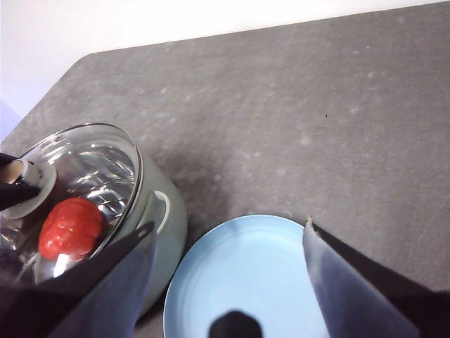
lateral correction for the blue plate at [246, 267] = Right: 20 mm.
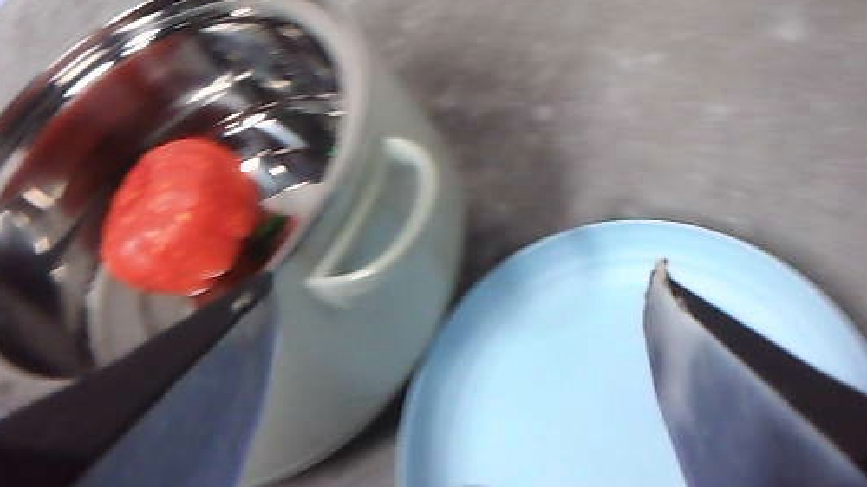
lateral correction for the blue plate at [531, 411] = Right: 32 mm.
